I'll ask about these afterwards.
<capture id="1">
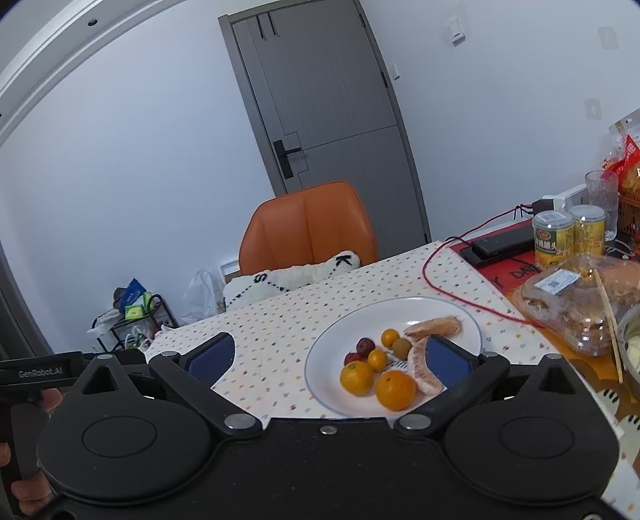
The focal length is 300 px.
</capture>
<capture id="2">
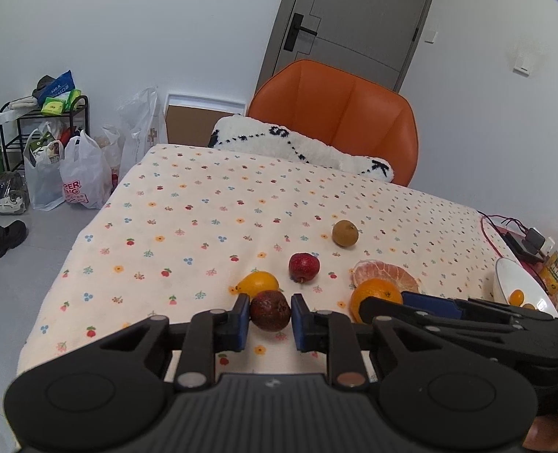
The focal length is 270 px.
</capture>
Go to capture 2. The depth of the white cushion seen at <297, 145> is 25.6 in.
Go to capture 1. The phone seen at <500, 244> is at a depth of 19.0 in.
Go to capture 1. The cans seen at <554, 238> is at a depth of 14.2 in.
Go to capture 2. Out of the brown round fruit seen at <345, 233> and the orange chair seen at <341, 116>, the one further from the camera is the orange chair.
